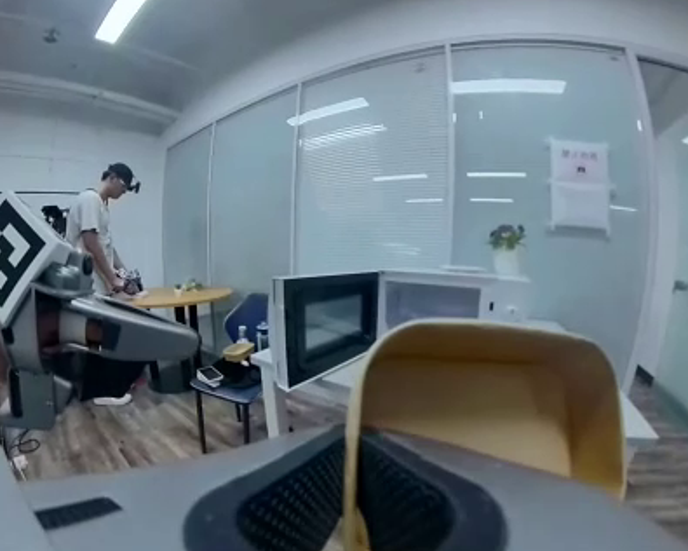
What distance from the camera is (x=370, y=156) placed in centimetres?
158.0

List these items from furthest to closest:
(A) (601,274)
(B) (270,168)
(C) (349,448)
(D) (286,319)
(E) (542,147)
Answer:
(B) (270,168) > (E) (542,147) > (A) (601,274) > (D) (286,319) > (C) (349,448)

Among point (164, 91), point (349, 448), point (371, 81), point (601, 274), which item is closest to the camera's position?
point (349, 448)

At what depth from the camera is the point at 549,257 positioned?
1.127 meters

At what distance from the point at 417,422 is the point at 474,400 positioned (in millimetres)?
39

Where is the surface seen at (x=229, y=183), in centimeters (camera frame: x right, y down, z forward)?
(-103.0, -82.6, 221.6)

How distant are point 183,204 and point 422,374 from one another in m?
3.169

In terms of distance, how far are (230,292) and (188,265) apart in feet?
3.034

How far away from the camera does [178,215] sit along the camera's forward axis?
105.37 inches

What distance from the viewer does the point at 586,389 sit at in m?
0.121

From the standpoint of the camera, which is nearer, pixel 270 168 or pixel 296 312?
pixel 296 312

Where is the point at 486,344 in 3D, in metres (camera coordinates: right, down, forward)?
(0.078, 0.037, 0.128)

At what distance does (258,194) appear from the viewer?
204.3 centimetres

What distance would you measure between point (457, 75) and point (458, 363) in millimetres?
1802

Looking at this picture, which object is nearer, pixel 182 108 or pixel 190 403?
pixel 190 403

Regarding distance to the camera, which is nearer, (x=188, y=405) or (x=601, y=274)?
(x=601, y=274)

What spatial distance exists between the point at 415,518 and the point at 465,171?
1.553m

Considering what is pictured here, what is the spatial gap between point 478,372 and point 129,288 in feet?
6.668

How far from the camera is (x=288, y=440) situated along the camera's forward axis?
93 millimetres

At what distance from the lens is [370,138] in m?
1.576

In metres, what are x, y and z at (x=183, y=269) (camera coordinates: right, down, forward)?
(-1.762, -0.086, 2.661)

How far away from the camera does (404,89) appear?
144.9cm

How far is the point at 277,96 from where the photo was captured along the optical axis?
6.288 ft
